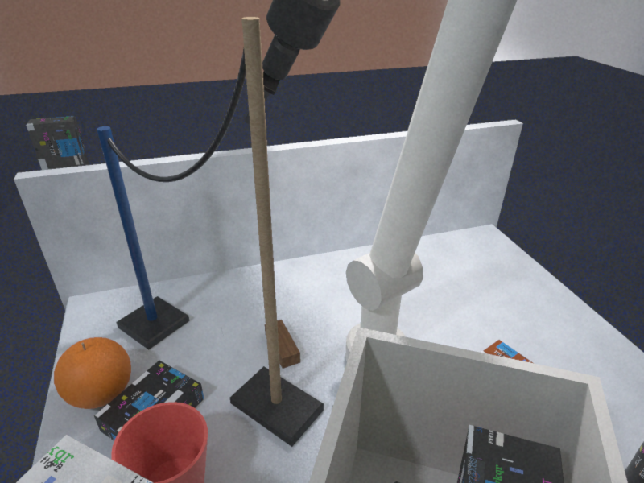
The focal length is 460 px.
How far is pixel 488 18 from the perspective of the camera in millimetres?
320

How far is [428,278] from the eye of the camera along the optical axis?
2.500ft

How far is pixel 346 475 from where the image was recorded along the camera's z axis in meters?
0.438

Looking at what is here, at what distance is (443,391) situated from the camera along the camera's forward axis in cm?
42.1

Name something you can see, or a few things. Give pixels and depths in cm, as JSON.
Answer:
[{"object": "block", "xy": [286, 347], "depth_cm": 60.6}]

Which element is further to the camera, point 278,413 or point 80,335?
point 80,335

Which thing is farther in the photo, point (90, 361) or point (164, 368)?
point (164, 368)

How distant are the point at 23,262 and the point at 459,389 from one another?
203.1cm

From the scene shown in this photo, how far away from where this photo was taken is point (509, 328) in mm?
667

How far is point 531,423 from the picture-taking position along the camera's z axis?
16.19 inches

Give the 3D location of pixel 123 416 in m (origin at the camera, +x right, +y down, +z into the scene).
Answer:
(-0.216, 0.191, 0.505)

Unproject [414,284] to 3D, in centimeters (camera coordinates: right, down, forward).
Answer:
(10.7, 4.9, 53.3)

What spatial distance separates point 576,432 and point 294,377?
1.058 ft

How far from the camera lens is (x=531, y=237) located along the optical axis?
83.34 inches

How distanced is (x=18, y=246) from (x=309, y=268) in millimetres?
1792

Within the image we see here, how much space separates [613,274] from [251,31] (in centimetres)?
202.1

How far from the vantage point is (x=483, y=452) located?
1.106ft

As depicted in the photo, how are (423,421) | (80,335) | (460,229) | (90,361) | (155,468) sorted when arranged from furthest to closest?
(460,229), (80,335), (90,361), (155,468), (423,421)
